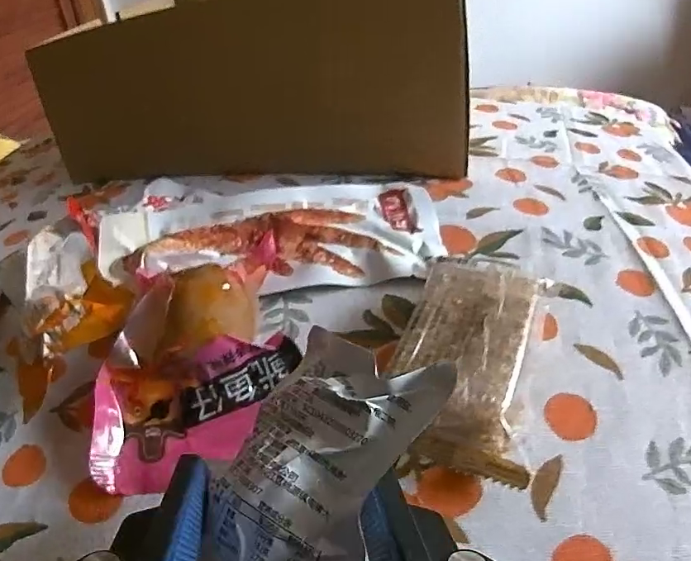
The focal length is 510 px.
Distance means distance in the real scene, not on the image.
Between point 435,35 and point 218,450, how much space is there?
0.23m

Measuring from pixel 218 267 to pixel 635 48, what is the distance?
7.147ft

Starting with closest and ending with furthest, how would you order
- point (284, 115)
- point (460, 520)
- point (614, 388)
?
point (460, 520), point (614, 388), point (284, 115)

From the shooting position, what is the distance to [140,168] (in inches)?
13.60

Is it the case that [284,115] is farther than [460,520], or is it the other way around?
[284,115]

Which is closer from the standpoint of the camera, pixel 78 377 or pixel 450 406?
pixel 450 406

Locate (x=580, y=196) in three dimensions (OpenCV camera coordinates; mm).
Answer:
(143, -53, 283)

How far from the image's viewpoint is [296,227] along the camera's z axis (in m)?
0.23

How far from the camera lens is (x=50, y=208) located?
1.100 feet

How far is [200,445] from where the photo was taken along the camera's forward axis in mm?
155

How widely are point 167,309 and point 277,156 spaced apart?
0.17 metres

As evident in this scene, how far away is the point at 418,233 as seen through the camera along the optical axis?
24.3 centimetres

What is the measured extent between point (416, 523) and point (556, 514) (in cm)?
7.5

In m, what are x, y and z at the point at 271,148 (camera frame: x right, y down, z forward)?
(-0.046, -0.085, 0.316)

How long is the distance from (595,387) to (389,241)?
111 millimetres

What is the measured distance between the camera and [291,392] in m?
0.11

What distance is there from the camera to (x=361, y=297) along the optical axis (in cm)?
21.9

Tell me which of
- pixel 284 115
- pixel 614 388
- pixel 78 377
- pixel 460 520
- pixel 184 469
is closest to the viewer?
pixel 184 469

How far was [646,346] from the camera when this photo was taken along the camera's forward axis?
183 millimetres

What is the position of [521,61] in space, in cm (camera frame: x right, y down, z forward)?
(73.2, -89.7, 185.1)

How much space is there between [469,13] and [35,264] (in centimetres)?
199.1

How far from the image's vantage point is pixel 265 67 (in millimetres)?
280
